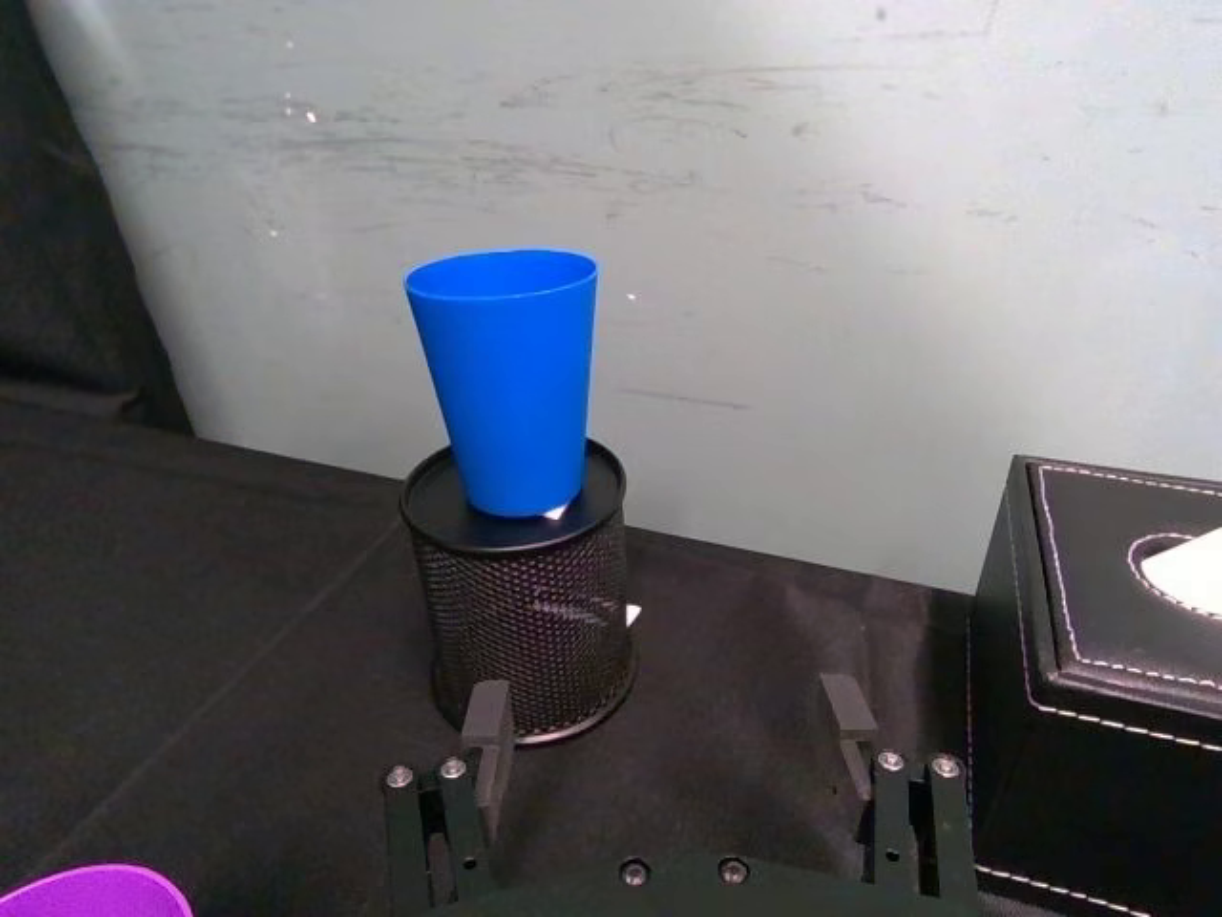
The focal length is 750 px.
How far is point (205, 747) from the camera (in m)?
0.300
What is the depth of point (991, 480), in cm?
60.5
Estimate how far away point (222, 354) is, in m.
0.916
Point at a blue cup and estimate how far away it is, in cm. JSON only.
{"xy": [503, 316], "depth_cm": 22.3}
